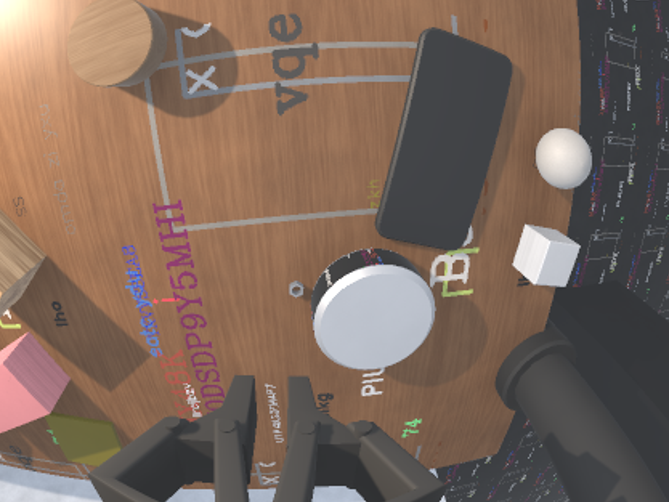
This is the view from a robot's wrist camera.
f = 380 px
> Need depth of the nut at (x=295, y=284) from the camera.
Close to 10.4 inches.
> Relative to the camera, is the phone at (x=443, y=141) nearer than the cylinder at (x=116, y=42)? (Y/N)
N.
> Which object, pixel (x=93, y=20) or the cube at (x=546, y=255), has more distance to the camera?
The farther one is the cube at (x=546, y=255).
